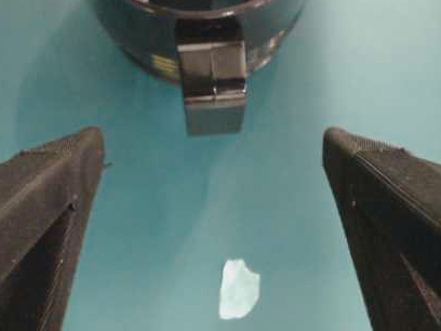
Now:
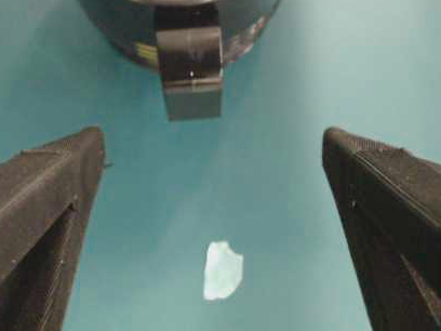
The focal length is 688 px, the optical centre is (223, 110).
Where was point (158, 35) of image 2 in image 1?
[179, 48]
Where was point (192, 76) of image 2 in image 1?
[215, 92]
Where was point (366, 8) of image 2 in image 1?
[388, 19]
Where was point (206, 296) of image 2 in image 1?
[222, 315]
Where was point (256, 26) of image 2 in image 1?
[276, 39]
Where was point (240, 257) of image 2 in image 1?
[257, 276]
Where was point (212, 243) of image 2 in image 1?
[228, 261]
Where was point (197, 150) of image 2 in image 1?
[213, 164]
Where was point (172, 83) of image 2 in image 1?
[194, 99]
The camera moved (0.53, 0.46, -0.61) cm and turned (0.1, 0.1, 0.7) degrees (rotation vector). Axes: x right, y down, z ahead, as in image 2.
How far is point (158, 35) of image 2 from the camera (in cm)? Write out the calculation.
In image 1: (179, 48)
Lens distortion: small
With the camera's turn undone = (179, 48) rotated by (-0.1, -0.1, -0.7) degrees = (177, 50)
Parallax in x = 177 − 158 = 19 px
Pixels from centre = 177 − 223 = -46 px
Depth = (focal length × move right − pixels from centre × move ahead) / parallax = (688 × 0.53 − (-46) × (-0.61)) / 19 = (364.64 − 28.06) / 19 = 336.58 / 19 = 17.7 cm
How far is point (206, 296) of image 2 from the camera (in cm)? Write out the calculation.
In image 1: (222, 315)
Lens distortion: small
With the camera's turn undone = (222, 315) rotated by (-0.1, -0.1, -0.7) degrees = (223, 316)
Parallax in y = 316 − 296 = 20 px
Pixels from centre = 316 − 110 = 206 px
Depth = (focal length × move down − pixels from centre × move ahead) / parallax = (688 × 0.46 − 206 × (-0.61)) / 20 = (316.48 − (-125.66)) / 20 = 442.14 / 20 = 22.1 cm
